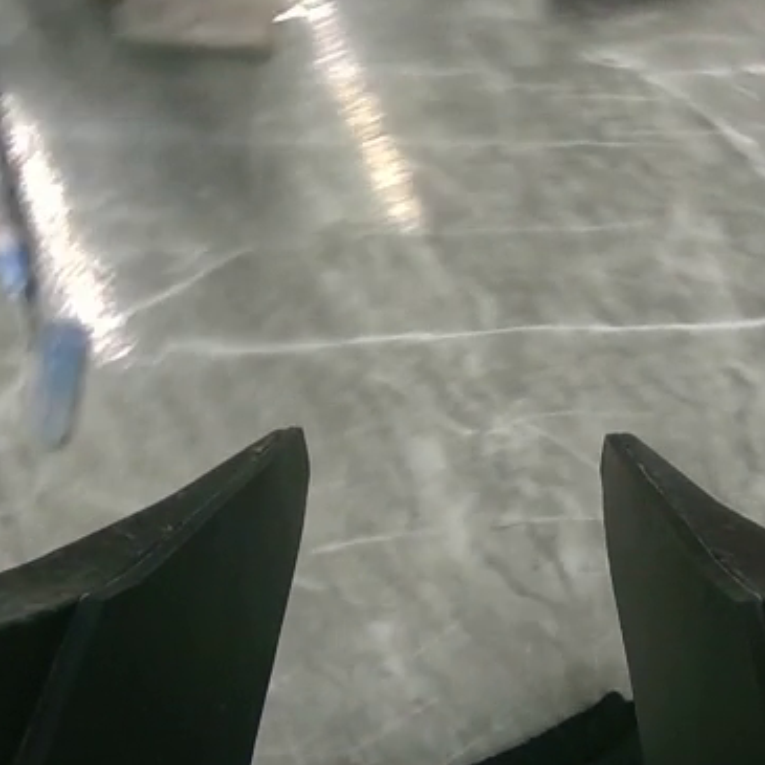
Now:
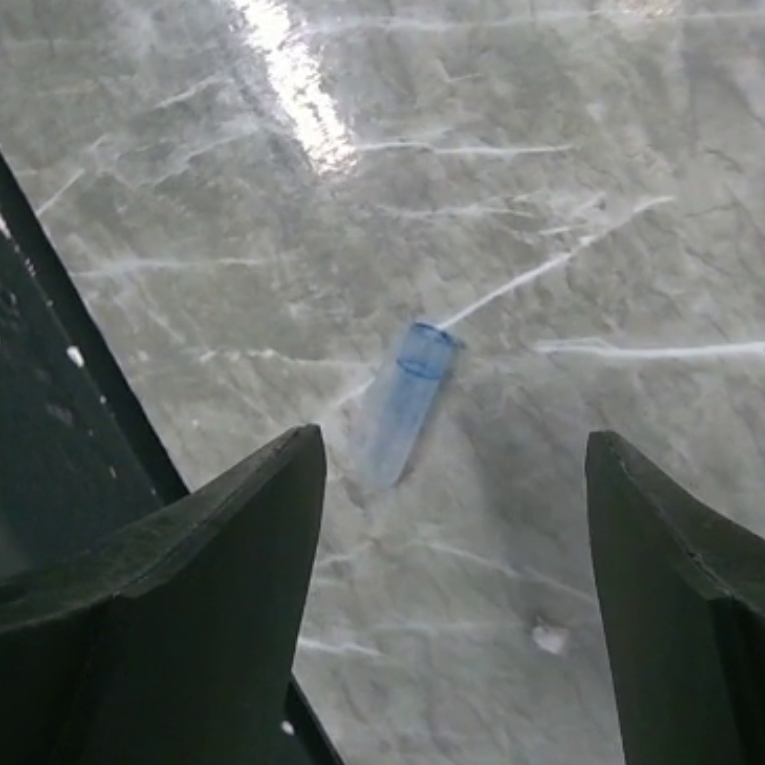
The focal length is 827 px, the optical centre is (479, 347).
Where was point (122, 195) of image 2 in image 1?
out of view
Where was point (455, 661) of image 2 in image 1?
hidden
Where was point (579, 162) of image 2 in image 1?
[194, 224]
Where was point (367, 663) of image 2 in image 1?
hidden
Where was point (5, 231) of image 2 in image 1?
out of view
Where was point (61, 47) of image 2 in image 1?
out of view
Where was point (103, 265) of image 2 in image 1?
out of view
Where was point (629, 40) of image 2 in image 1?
[226, 152]
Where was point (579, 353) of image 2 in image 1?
[194, 349]
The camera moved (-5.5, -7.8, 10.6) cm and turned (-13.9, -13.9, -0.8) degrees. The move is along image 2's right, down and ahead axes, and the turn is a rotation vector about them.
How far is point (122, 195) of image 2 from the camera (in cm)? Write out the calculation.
Match in image 1: out of view, so can't triangulate
Depth by eye ≈ 21.1 cm
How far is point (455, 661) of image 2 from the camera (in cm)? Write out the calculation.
Match in image 1: hidden, so can't triangulate
Depth by eye ≈ 22.9 cm
